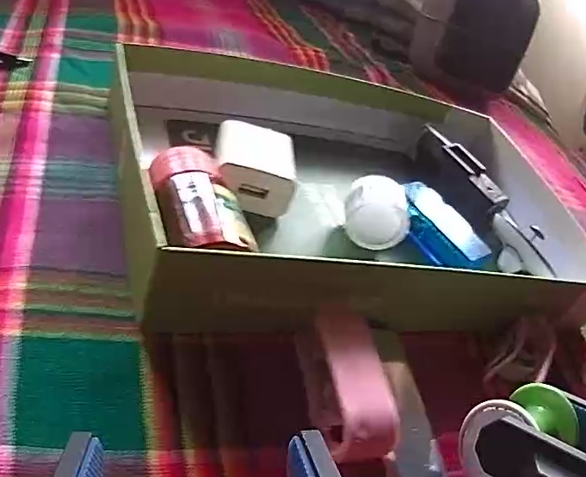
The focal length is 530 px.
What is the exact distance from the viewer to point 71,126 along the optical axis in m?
0.226

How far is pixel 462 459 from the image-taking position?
6.12 inches

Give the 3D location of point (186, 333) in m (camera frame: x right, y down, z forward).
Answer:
(-0.033, 0.030, 0.162)

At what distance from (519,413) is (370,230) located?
0.331 feet

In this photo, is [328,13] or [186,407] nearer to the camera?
[186,407]

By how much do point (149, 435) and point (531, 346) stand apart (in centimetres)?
16.1

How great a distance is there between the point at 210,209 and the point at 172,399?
0.191 feet

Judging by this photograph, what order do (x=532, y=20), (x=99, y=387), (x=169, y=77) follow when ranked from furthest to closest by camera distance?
(x=532, y=20)
(x=169, y=77)
(x=99, y=387)

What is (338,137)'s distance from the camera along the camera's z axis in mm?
298

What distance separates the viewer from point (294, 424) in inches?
6.06

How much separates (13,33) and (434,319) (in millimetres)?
293

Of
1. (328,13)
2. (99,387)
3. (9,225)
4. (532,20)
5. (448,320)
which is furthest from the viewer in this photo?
(328,13)

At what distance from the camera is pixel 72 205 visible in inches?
7.42

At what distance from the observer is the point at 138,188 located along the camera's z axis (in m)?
0.160

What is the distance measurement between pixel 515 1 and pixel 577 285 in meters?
0.328

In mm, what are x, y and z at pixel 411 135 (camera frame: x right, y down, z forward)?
(75, -64, 322)

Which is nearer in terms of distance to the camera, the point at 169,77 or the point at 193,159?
the point at 193,159

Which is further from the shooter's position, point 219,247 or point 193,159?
point 193,159

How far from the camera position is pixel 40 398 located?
12.8 centimetres

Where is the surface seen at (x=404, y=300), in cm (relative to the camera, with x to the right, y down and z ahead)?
(3.9, 2.1, 18.3)

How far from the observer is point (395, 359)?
0.179 m

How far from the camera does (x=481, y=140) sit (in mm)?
341
